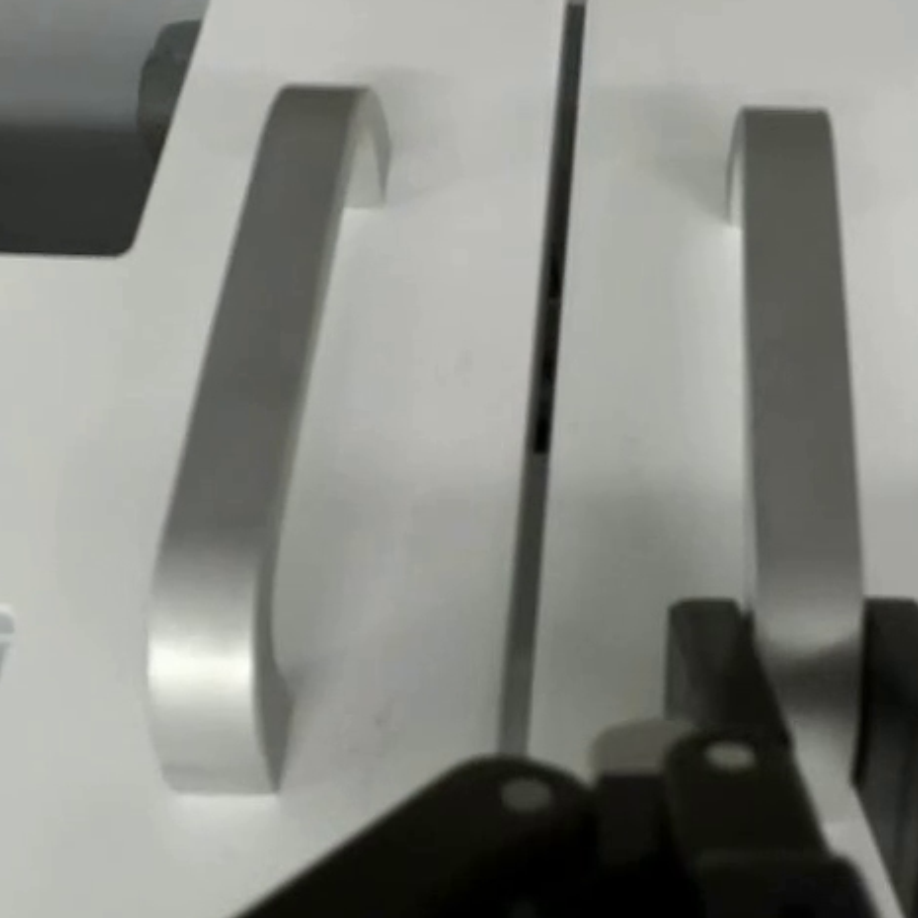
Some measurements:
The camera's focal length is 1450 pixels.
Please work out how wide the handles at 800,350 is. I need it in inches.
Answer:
Around 0.5 inches.
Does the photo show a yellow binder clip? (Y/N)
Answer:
N.
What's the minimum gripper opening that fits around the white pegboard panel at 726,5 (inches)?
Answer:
Can't see any white pegboard panel.
